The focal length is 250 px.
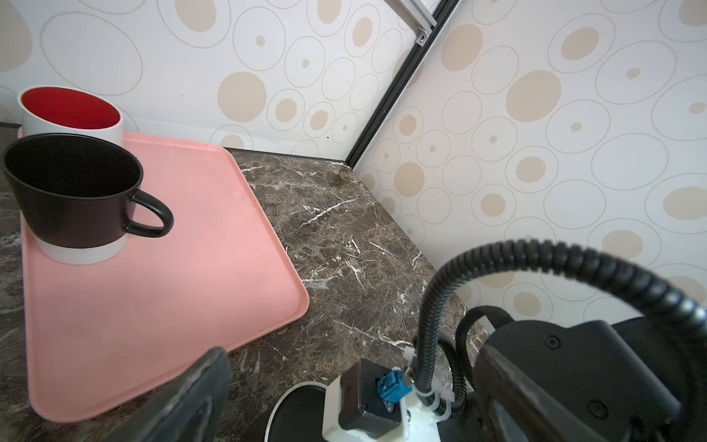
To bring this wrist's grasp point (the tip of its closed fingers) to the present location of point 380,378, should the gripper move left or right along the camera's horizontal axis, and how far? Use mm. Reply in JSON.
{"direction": "right", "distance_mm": 21}

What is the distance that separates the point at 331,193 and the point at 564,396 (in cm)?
57.8

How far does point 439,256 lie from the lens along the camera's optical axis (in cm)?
75.6

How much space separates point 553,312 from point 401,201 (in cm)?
47.5

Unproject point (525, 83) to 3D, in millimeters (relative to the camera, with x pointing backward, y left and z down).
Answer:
(-580, -412, -302)

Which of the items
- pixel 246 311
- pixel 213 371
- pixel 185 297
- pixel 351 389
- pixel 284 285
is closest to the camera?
pixel 213 371

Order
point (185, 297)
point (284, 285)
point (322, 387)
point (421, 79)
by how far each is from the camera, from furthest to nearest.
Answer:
1. point (421, 79)
2. point (284, 285)
3. point (185, 297)
4. point (322, 387)

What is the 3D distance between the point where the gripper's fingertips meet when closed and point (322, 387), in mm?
160

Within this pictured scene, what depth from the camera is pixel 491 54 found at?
61.8 cm

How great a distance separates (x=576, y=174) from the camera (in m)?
0.54

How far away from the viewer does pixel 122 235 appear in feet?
0.90

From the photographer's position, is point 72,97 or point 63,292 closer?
point 63,292

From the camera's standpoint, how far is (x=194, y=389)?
2.95 inches

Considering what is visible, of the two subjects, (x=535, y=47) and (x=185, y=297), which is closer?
(x=185, y=297)

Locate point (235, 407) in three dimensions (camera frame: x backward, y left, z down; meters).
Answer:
(-0.257, 0.119, 0.182)

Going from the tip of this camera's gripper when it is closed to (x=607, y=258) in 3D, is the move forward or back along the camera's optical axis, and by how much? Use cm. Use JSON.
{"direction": "back", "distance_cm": 2.5}

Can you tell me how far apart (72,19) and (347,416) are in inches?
21.22

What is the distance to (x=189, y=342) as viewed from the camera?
0.27 metres

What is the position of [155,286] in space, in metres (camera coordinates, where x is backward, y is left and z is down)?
(-0.289, 0.228, 0.071)

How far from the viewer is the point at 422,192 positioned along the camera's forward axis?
76.8 centimetres

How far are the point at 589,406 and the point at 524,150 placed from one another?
631 mm

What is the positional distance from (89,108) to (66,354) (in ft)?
0.94

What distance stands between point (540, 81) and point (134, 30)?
78.1cm

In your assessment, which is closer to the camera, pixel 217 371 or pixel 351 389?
pixel 217 371

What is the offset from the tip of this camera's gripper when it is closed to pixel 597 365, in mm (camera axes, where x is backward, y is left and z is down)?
(-17, -112, 10)

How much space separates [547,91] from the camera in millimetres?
559

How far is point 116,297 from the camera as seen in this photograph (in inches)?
10.33
